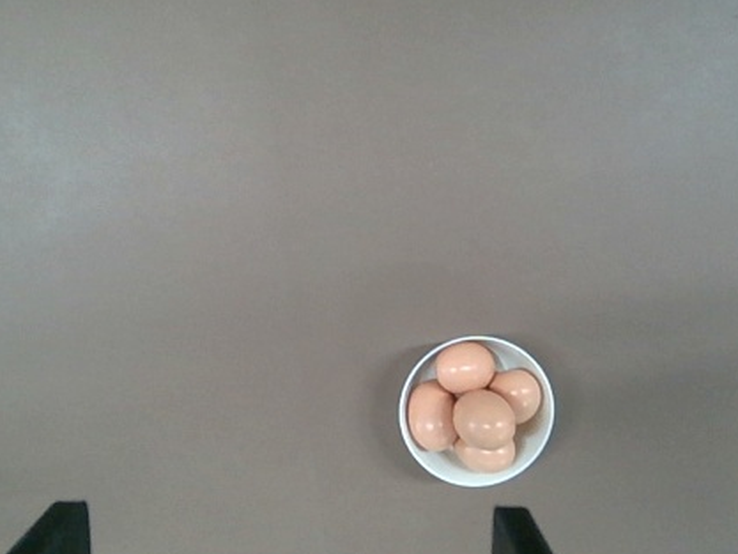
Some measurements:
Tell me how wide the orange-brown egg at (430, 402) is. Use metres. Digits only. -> 0.034
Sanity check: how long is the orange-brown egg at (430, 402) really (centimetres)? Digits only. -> 5.2
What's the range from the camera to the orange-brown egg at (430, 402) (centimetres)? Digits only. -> 52.7
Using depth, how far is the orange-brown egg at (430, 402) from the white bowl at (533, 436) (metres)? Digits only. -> 0.086
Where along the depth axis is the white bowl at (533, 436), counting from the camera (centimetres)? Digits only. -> 53.4
